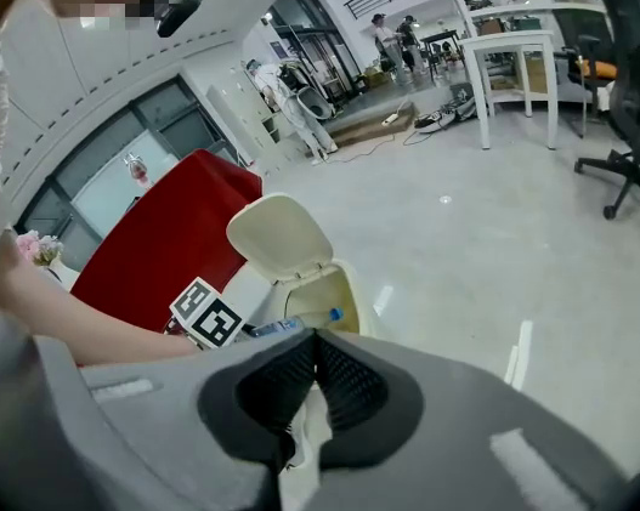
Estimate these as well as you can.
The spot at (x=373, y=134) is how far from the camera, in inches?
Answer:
The depth is 79.1 in.
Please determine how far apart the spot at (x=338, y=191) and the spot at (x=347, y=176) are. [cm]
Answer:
That's roughly 23.9 cm.
